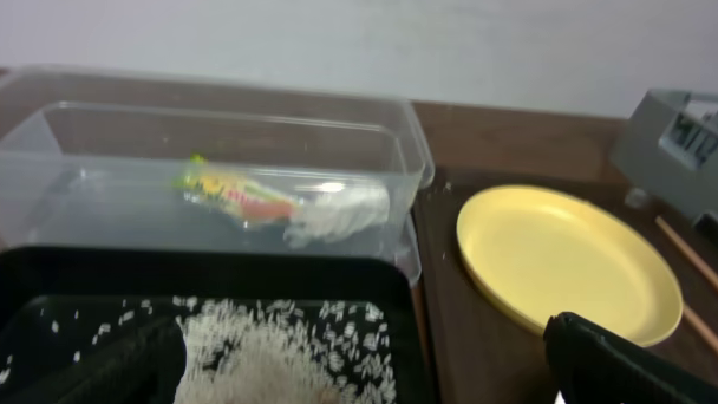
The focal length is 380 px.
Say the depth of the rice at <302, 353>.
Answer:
Relative to the camera, the rice at <302, 353> sits at a depth of 25.1 cm.
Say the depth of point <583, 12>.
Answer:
Relative to the camera, point <583, 12> sits at a depth of 54.4 cm.
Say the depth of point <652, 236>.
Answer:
Relative to the camera, point <652, 236> sits at a depth of 39.2 cm.
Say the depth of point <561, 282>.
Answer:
Relative to the camera, point <561, 282> sits at a depth of 32.5 cm.
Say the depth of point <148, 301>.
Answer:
Relative to the camera, point <148, 301> sits at a depth of 27.0 cm.
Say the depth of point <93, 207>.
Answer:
Relative to the camera, point <93, 207> sits at a depth of 25.8 cm.
